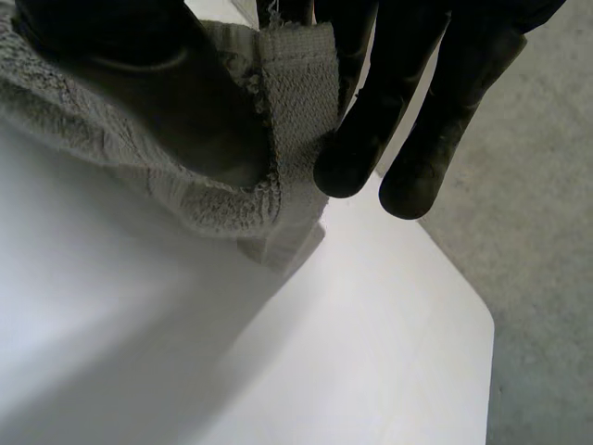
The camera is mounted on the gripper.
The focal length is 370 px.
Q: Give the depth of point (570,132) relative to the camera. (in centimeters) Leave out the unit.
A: 56.3
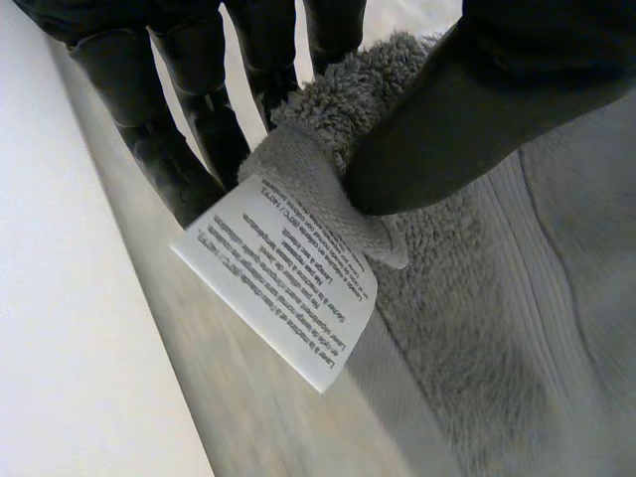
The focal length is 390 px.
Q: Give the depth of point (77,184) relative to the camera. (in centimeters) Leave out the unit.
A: 64.3
